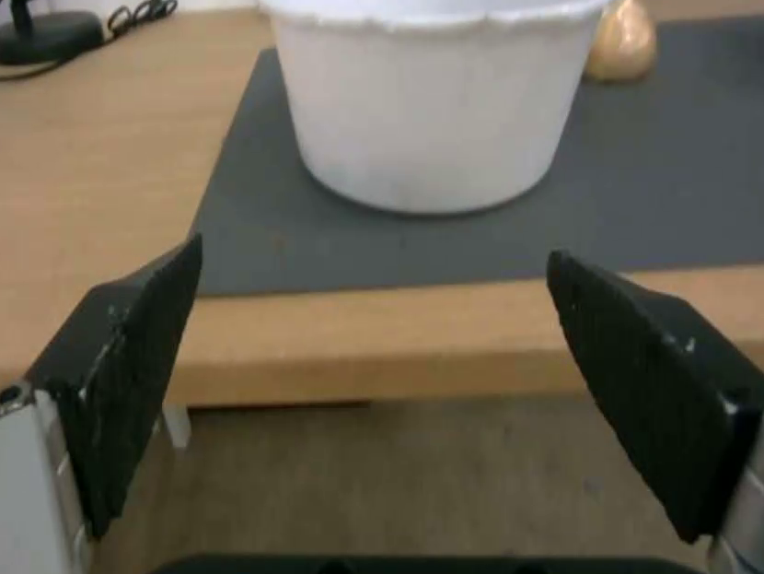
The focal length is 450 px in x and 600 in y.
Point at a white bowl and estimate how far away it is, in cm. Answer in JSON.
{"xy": [432, 61], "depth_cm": 22.4}
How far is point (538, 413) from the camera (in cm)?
113.9
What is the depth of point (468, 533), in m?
0.929
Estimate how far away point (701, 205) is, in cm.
27.7
